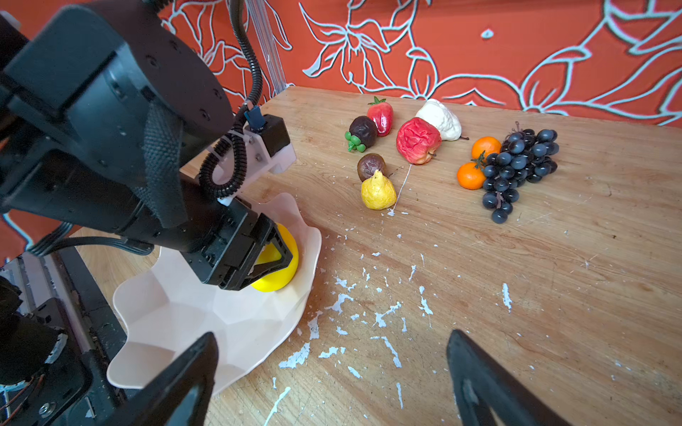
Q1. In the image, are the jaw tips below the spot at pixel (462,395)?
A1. No

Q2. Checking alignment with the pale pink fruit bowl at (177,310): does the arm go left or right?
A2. Left

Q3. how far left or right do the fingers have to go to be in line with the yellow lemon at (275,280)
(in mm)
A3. Left 65mm

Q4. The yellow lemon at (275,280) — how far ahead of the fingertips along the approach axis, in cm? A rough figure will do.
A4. 15cm

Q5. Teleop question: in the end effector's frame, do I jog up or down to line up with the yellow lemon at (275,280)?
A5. Down

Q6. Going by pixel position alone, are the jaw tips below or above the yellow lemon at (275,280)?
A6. Below

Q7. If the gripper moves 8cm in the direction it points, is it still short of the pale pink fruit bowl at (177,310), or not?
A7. Yes

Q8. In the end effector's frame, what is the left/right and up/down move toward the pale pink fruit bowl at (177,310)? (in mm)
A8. Left 199mm, down 165mm

